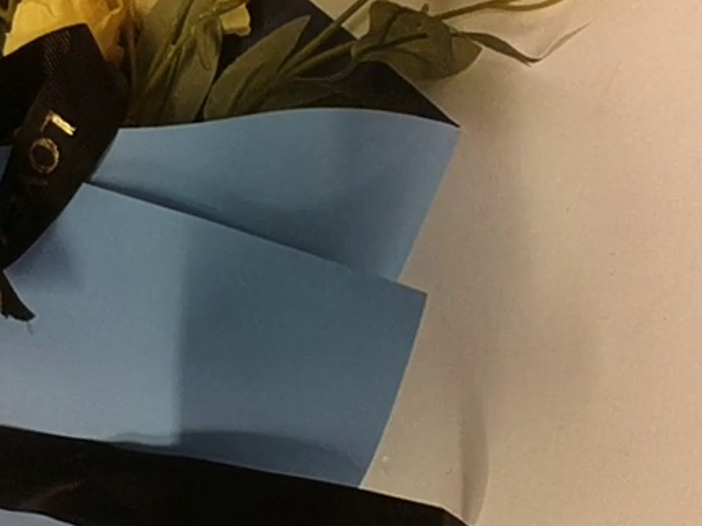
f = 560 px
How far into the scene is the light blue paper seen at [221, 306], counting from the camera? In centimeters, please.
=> 12.1 centimeters.
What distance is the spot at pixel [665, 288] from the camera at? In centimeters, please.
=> 16.7 centimeters.
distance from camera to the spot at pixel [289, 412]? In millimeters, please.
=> 115 millimeters.
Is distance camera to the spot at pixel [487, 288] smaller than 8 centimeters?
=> No.
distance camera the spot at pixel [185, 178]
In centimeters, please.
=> 13.5 centimeters.
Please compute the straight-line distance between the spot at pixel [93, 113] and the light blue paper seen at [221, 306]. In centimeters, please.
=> 6.6 centimeters.
